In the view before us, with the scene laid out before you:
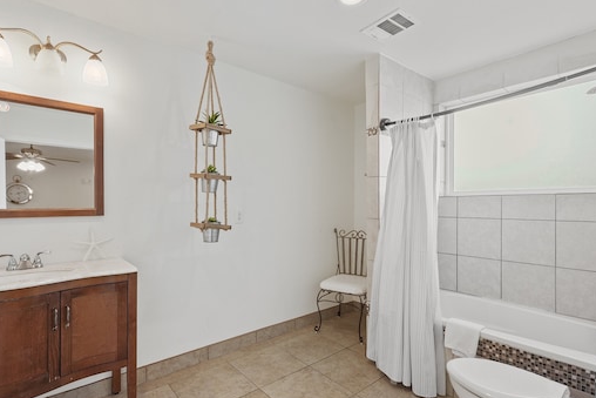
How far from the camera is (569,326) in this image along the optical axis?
2.06 m

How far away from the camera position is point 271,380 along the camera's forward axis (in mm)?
2127

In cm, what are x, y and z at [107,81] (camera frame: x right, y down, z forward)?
(-123, -75, 196)

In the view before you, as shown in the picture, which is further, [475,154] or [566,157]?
[475,154]

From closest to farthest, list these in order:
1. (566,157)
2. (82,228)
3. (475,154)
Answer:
(82,228)
(566,157)
(475,154)

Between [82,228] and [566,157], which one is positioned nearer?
[82,228]

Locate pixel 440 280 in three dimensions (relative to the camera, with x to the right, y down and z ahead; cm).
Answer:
(137, 79, 291)

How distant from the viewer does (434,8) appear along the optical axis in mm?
1921

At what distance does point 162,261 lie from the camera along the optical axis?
7.25 feet

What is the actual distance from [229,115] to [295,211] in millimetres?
1116

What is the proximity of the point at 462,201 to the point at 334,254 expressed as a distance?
4.64ft

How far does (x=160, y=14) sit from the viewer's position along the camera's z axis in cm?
194

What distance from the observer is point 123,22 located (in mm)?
2022

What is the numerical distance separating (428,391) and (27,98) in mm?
3024

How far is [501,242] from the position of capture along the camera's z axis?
2522 mm

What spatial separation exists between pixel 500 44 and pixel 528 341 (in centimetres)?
206

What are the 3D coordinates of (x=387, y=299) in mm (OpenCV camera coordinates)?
(659, 747, 2208)

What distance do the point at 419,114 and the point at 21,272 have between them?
3126 millimetres

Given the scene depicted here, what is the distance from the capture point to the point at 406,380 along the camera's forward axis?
2.01 m

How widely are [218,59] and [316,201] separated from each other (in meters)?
1.63

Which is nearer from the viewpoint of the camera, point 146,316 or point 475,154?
point 146,316

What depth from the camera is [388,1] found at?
6.06 ft

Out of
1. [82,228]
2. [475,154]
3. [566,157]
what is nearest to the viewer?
[82,228]
